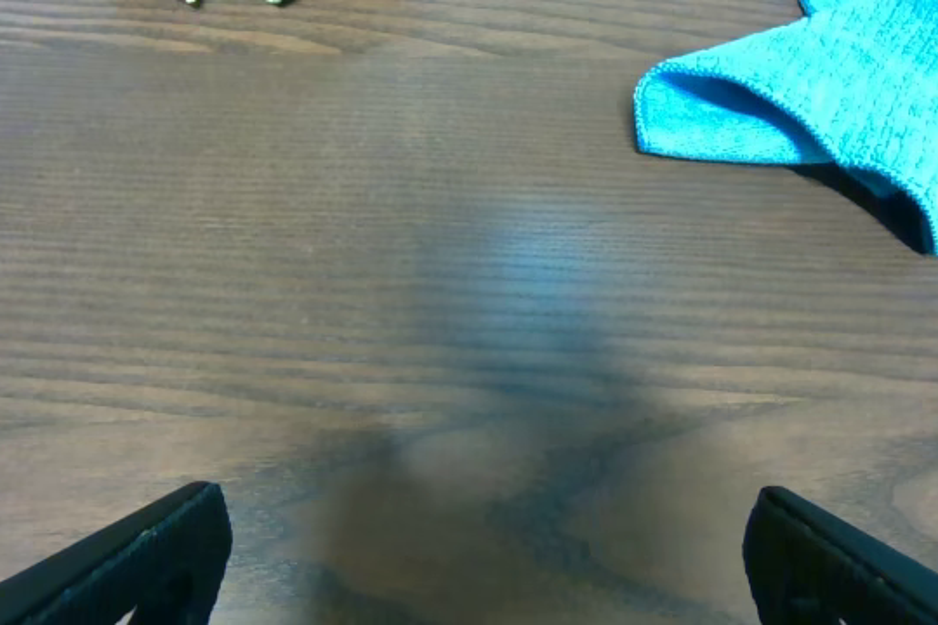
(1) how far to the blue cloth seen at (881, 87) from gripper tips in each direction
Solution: Right 0.191 metres, up 0.052 metres, forward 0.217 metres.
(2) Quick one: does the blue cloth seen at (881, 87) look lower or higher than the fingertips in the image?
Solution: Higher.
